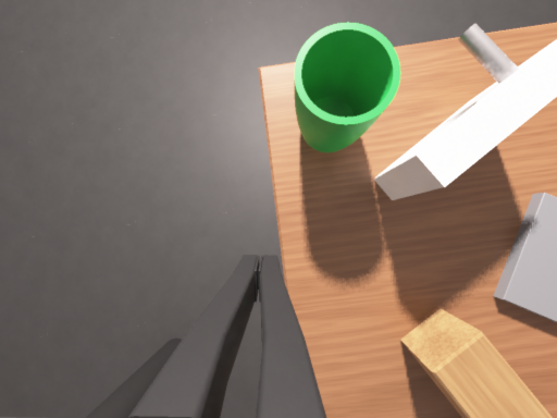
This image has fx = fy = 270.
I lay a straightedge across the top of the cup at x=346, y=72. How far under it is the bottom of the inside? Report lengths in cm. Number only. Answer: 6.6
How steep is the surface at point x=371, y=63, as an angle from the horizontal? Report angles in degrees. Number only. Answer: 89
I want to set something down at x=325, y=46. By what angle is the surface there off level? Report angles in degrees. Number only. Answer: 90
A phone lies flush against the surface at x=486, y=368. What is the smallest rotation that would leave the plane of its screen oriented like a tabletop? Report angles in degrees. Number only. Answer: 0
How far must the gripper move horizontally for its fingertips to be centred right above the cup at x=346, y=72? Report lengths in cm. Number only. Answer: 11.4
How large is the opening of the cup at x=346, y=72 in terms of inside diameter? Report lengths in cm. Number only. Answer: 4.7
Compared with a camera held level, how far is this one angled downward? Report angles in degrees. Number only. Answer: 85
